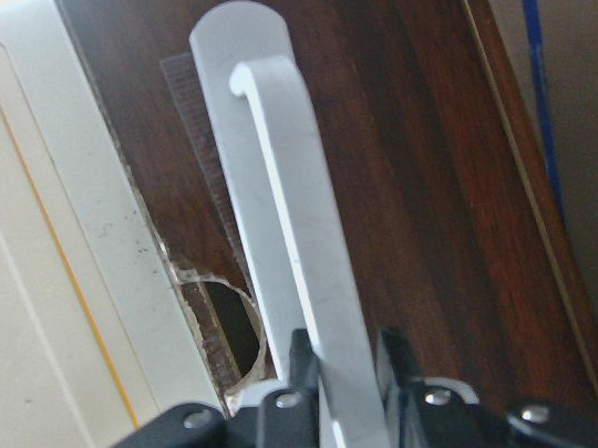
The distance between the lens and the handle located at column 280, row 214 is 5.2 inches.
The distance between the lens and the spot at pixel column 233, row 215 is 9.7 inches.
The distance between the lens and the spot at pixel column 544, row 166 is 11.0 inches.
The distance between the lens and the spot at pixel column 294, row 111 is 5.2 inches.
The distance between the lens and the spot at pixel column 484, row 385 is 10.9 inches.
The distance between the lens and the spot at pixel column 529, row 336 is 11.1 inches.
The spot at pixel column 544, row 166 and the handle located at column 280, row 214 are 8.0 inches apart.
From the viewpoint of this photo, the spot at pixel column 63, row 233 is 9.5 inches away.
